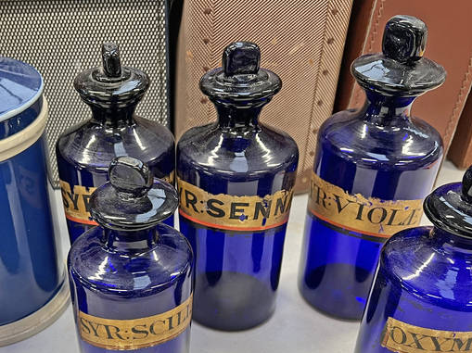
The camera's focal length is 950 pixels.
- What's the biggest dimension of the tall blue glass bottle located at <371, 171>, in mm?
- ~225 millimeters.
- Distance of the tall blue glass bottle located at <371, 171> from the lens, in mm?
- ~688 millimeters.
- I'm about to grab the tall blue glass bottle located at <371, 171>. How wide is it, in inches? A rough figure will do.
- ~3 inches.
